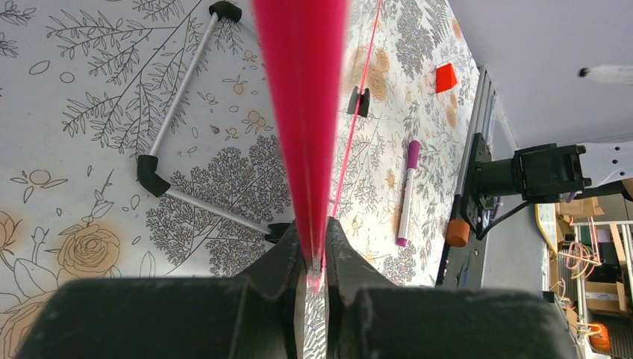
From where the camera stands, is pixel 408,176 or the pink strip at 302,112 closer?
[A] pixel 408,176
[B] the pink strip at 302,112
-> B
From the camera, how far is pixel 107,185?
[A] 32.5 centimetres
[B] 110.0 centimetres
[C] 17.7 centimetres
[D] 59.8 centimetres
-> C
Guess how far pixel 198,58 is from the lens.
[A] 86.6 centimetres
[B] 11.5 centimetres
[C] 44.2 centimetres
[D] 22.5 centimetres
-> D
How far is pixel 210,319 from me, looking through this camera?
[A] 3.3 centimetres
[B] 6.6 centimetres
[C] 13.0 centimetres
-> A
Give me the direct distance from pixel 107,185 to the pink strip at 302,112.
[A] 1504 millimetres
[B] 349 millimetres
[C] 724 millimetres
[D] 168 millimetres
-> D
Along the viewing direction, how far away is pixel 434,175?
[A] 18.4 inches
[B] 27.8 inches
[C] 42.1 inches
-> A
